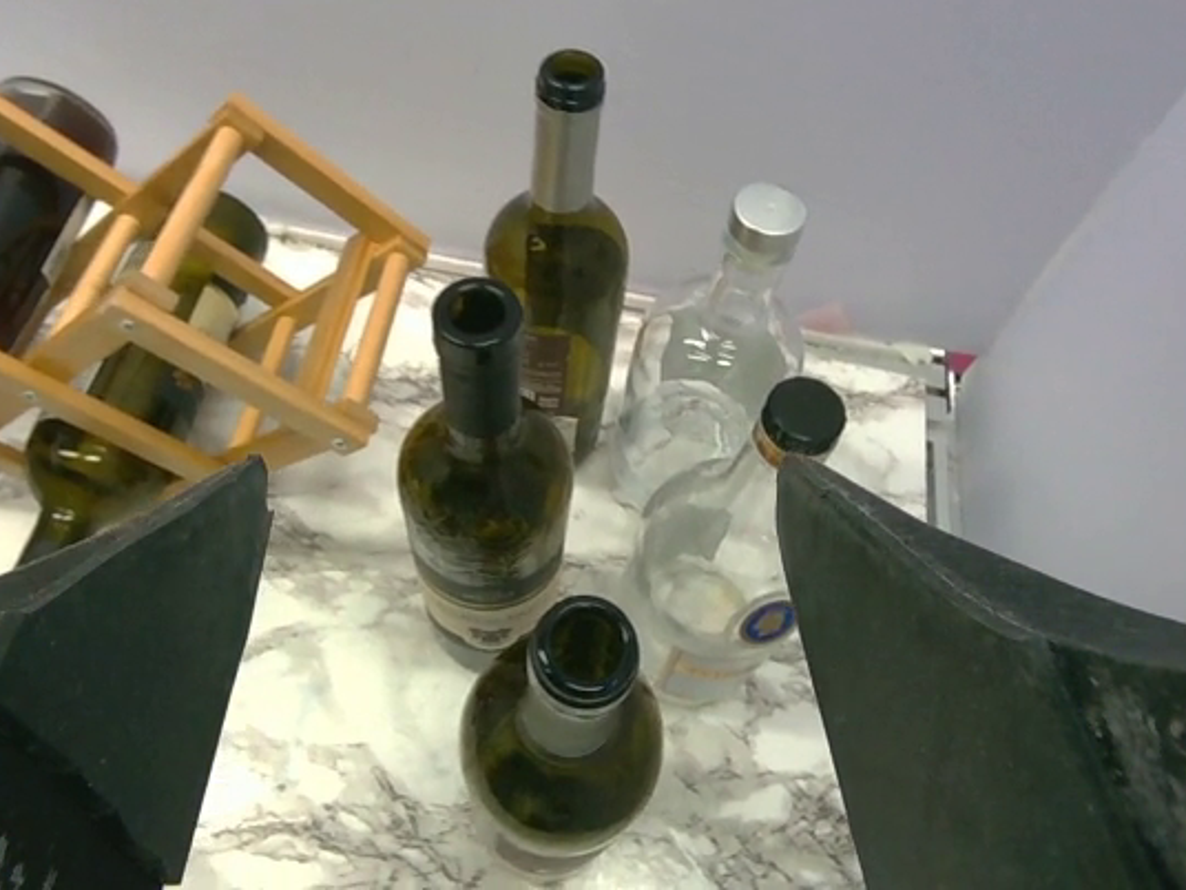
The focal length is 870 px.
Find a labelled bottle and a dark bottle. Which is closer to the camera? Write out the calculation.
Labelled bottle: at (558, 246), depth ~ 41.0 cm
Dark bottle: at (563, 733), depth ~ 24.5 cm
Compare the depths: 24.5 < 41.0
Closer: dark bottle
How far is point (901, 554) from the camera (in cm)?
9.6
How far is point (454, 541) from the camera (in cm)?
34.4
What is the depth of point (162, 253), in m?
0.358
